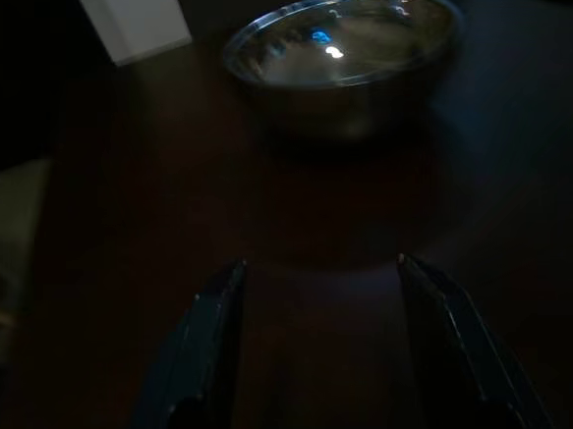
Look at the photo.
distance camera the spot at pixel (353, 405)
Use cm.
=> Depth: 15.4 centimeters.
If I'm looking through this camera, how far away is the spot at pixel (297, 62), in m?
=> Looks like 0.325 meters.
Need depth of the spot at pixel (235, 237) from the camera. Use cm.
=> The depth is 24.4 centimeters.
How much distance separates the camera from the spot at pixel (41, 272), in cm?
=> Around 26.3 centimeters.
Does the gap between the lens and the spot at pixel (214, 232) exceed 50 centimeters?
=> no
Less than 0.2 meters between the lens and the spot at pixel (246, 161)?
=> no
